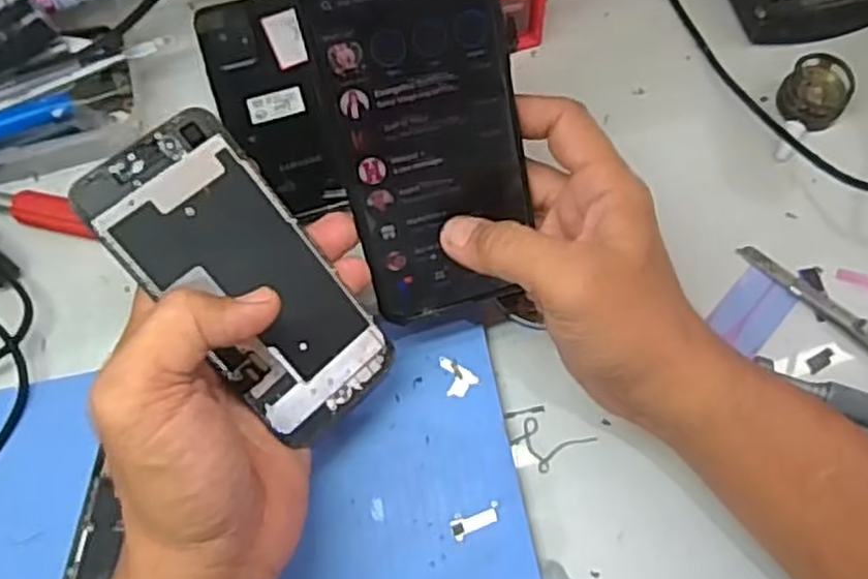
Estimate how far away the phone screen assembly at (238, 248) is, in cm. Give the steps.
Opposite edges: (129, 145), (337, 414)
Actual span ≈ 13.7 cm
Span in pixels = √((337 - 129)² + (414 - 145)²) = 340 px
Focal length ≈ 770 px
Depth = focal length · actual span / span in pixels = 770 · 13.7 / 340 = 31.0 cm
